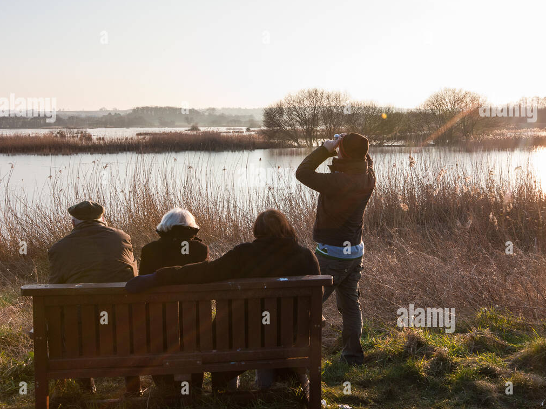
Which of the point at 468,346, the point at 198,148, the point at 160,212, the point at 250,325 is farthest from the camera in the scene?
the point at 198,148

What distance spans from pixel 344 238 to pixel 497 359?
136 cm

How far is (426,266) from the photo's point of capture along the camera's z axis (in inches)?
227

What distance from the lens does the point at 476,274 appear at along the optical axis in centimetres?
544

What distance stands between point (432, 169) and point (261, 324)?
26.1ft

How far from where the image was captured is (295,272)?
306cm

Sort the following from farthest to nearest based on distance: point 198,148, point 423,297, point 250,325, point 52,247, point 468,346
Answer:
point 198,148, point 423,297, point 468,346, point 52,247, point 250,325

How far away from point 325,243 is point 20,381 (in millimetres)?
2276

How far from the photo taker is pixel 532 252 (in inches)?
285

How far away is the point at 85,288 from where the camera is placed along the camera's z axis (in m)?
2.63

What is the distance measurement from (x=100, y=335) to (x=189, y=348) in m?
0.46

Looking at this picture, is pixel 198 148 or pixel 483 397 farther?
pixel 198 148

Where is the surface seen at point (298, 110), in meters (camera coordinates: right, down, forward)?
(1.70, -6.32, 36.17)

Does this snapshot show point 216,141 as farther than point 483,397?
Yes

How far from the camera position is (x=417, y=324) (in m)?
4.70

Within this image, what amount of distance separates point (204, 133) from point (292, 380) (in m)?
31.3

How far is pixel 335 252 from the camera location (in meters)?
3.74

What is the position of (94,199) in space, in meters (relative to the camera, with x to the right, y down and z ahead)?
(-3.13, -0.08, 9.40)

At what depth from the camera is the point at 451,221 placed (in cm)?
870

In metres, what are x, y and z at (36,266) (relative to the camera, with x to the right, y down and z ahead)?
(-3.16, 0.83, 7.18)

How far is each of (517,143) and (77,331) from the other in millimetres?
20098

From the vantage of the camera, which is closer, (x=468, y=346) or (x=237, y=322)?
(x=237, y=322)

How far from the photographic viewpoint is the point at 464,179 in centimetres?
948
